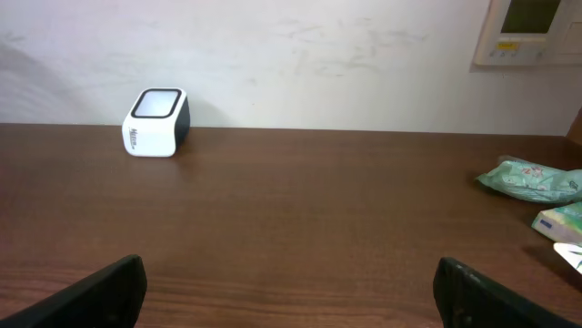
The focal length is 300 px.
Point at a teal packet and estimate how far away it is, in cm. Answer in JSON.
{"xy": [534, 182], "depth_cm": 38.9}
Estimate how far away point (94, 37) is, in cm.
55.8
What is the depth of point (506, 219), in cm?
38.2
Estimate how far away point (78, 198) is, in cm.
41.0
